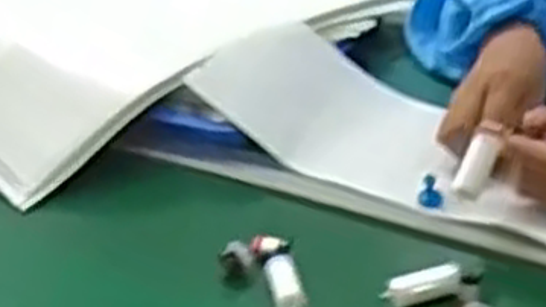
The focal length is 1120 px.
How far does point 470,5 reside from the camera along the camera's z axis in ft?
3.497

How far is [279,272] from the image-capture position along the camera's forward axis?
80.8cm

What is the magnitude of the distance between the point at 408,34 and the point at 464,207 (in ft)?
1.040

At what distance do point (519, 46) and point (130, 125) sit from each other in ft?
1.137

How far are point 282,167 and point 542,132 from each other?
23.5 centimetres

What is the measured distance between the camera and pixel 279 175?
98.0cm

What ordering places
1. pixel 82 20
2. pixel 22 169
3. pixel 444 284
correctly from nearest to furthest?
1. pixel 444 284
2. pixel 22 169
3. pixel 82 20

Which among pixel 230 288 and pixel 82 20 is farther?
pixel 82 20

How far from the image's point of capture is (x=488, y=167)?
0.834 m

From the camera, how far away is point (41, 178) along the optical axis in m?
0.978

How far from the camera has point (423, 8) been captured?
114.1 cm

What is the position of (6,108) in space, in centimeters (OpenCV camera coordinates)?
(-24.8, -4.2, 103.5)

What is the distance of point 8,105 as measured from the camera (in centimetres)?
104.3

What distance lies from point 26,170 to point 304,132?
24.7 centimetres

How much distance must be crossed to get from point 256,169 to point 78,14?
323mm

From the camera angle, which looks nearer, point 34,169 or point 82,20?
point 34,169

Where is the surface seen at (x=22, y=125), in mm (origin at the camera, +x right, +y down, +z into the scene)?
(-229, -26, 1016)

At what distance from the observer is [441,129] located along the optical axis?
0.928 m

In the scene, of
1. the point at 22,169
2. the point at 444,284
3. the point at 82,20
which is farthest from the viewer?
the point at 82,20

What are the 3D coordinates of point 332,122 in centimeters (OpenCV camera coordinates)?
(5.2, -2.7, 99.1)

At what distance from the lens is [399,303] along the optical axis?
30.75 inches

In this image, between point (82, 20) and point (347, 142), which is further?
point (82, 20)

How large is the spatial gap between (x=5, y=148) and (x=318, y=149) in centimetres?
27.8
